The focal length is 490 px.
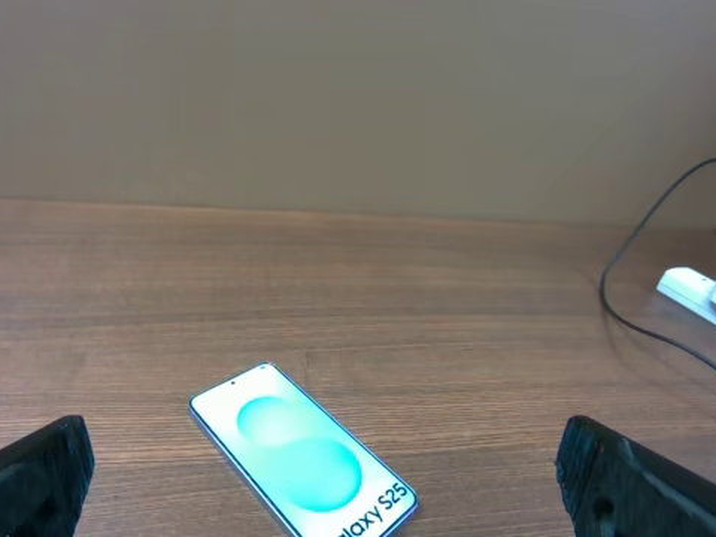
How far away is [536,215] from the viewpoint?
2.336ft

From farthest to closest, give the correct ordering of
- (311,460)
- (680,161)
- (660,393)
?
1. (680,161)
2. (660,393)
3. (311,460)

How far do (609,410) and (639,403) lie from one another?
33mm

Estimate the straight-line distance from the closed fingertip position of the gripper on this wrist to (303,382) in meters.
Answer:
0.265

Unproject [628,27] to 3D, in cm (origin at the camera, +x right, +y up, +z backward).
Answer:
(32.3, 28.9, -59.4)

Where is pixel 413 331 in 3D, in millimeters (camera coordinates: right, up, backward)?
(49, -56, -432)

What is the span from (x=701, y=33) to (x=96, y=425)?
2.553ft

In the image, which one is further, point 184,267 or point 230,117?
point 230,117

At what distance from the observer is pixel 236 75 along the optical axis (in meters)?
0.524

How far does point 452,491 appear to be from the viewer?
0.963ft

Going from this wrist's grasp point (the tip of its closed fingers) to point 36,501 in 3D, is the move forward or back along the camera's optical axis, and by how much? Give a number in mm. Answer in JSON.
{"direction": "back", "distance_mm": 20}

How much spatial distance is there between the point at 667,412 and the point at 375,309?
9.73 inches

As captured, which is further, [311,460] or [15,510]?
[311,460]

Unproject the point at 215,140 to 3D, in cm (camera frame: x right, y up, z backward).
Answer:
(-16.7, 14.9, -55.6)

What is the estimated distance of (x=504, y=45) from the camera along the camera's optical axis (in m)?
0.574

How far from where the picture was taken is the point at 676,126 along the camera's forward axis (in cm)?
68.3

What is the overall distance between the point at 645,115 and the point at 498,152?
0.677 feet

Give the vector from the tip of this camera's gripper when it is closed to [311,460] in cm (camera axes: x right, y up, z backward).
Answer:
(-2.2, -8.0, -19.0)

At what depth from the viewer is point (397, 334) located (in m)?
0.423

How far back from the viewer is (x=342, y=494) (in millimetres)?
268

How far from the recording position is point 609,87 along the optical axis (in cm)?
63.1

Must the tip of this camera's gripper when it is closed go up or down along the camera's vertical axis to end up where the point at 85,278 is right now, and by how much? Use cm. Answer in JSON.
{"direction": "up", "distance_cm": 2.5}

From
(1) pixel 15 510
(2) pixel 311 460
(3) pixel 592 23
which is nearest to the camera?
(1) pixel 15 510

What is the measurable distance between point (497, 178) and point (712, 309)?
28.4 centimetres

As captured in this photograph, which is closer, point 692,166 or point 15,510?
point 15,510

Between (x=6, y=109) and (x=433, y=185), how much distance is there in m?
0.503

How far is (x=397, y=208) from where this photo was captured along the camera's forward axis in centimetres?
65.5
